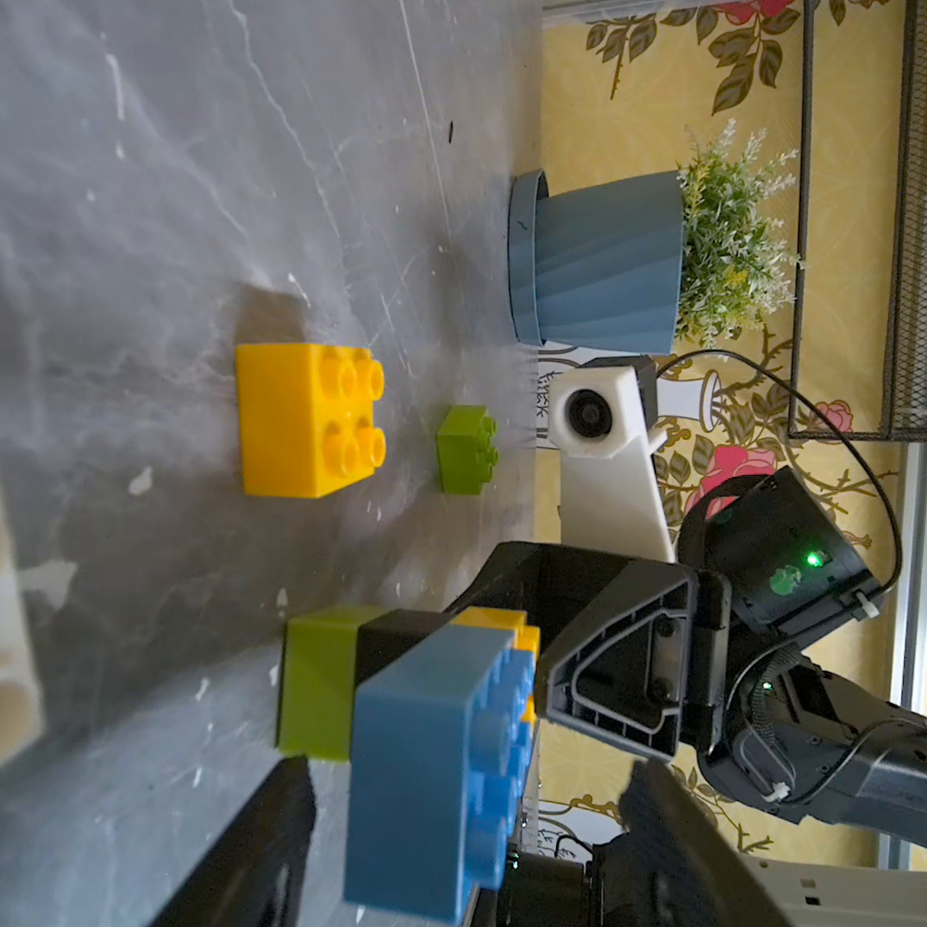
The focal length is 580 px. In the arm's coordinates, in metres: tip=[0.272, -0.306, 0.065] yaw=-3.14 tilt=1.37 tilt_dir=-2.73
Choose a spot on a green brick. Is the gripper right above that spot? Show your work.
Green brick: pixel (466, 433)
Spot straight below the gripper: (161, 749)
Error right in the picture ~ 0.178 m
Error up in the picture ~ 0.053 m
Picture right, in the arm's axes = (cos(yaw), sin(yaw)) = (cos(-3.14), sin(-3.14)) = (-1.000, -0.002)
Picture up, in the arm's axes = (-sin(yaw), cos(yaw)) = (0.002, -1.000)
Move = error right * picture right + error up * picture up = 0.178 * (-1.000, -0.002) + 0.053 * (0.002, -1.000) = (-0.178, -0.053) m
Goal = tip + move = (0.272, -0.306) + (-0.178, -0.053) = (0.094, -0.359) m
Distance to move = sqrt((-0.178)**2 + (-0.053)**2) = 0.186 m
Lined up (within 0.02 m)? 0.186 >= 0.02, so no
